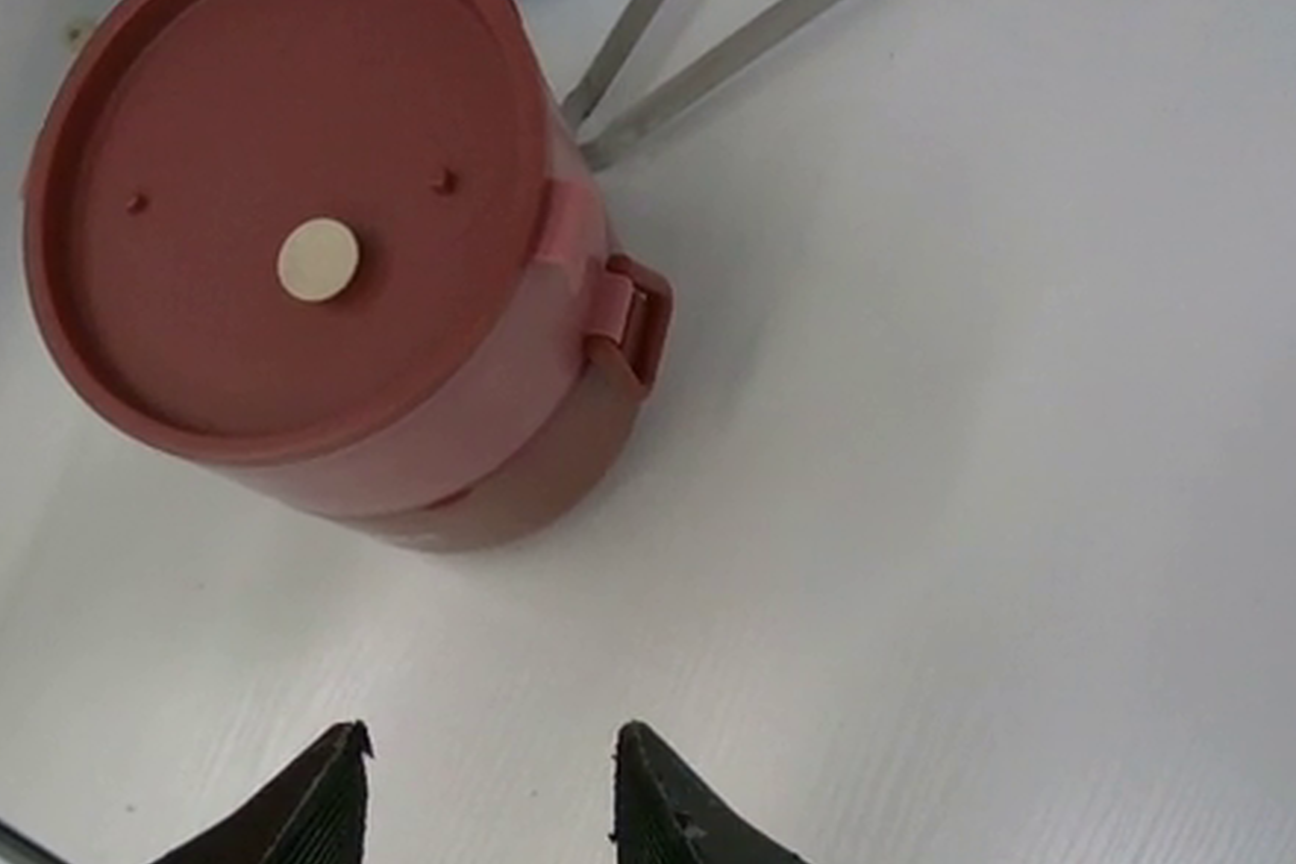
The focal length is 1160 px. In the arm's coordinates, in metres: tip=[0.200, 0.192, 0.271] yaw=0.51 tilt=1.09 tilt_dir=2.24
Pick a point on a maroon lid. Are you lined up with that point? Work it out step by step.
Maroon lid: at (318, 63)
Spot straight below the gripper: (714, 781)
Error right in the image ~ -0.076 m
Error up in the image ~ 0.179 m
Image right, in the arm's axes = (cos(yaw), sin(yaw)) = (cos(0.51), sin(0.51)) = (0.873, 0.488)
Image up, in the arm's axes = (-sin(yaw), cos(yaw)) = (-0.488, 0.873)
Move = error right * image right + error up * image up = -0.076 * (0.873, 0.488) + 0.179 * (-0.488, 0.873) = (-0.154, 0.119) m
Goal = tip + move = (0.200, 0.192) + (-0.154, 0.119) = (0.046, 0.311) m
Length of the move = sqrt((-0.154)**2 + 0.119**2) = 0.195 m
Lined up (within 0.02 m)? 0.195 >= 0.02, so no
